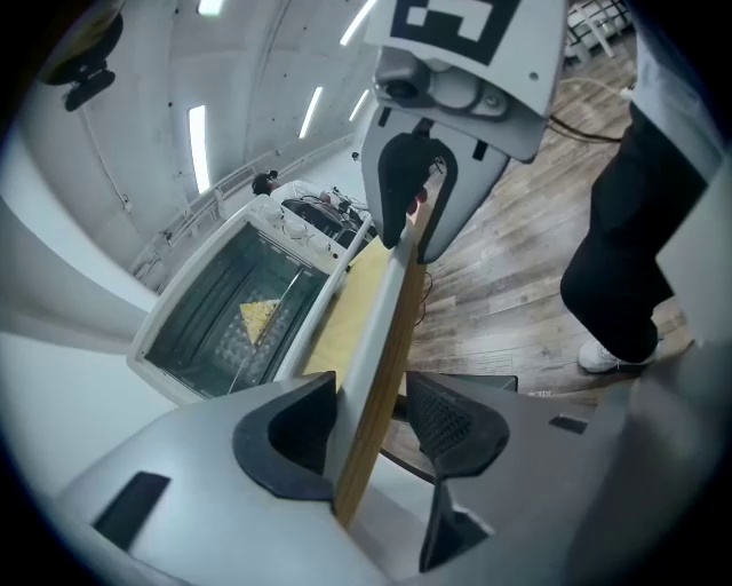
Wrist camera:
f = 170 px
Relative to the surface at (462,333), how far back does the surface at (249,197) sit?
1986 millimetres

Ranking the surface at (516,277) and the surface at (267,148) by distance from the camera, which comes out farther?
the surface at (267,148)

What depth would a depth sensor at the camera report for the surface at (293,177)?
3860 millimetres

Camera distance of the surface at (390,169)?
113 millimetres

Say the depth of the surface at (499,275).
832 millimetres

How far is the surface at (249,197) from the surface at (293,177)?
1525 millimetres

